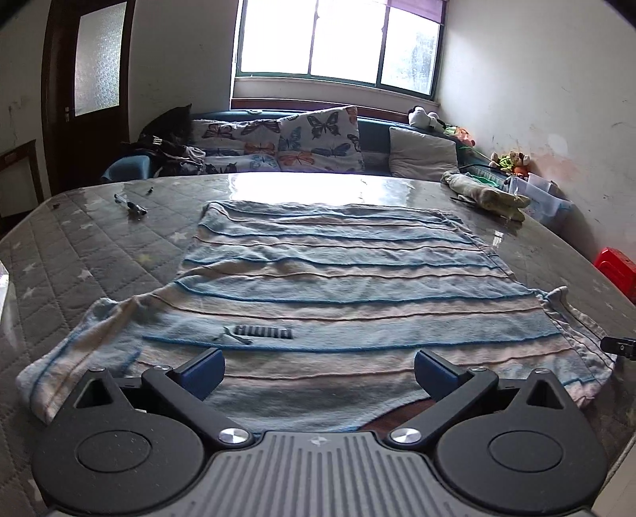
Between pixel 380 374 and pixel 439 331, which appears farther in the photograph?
pixel 439 331

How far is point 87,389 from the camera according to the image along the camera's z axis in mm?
68

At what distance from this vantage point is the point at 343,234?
1.275 ft

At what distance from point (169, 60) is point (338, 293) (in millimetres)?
2173

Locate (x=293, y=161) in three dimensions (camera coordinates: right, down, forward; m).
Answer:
(-0.165, -0.742, 1.764)

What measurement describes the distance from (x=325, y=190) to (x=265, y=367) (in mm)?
403

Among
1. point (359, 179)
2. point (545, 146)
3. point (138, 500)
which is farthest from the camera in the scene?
point (545, 146)

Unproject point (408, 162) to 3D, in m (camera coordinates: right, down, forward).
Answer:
(0.645, -0.843, 1.971)

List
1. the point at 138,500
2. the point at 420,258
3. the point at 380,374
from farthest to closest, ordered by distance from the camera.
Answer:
1. the point at 420,258
2. the point at 380,374
3. the point at 138,500

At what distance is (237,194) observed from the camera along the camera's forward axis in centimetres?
47.6

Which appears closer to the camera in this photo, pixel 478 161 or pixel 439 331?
pixel 439 331

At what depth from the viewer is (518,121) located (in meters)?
1.669

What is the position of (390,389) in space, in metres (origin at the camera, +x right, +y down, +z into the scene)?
(0.048, 0.075, 0.187)

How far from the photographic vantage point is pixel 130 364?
0.564 ft

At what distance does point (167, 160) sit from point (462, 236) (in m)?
1.461

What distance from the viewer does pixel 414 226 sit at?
430 mm

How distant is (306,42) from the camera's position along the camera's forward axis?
2123mm

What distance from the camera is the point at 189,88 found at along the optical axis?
5.203 ft

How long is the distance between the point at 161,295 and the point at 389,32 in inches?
128.67

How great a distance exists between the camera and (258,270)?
0.300 meters

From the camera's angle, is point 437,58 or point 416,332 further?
point 437,58

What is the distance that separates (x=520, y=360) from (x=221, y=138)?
74.65 inches

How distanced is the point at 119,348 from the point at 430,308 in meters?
0.274
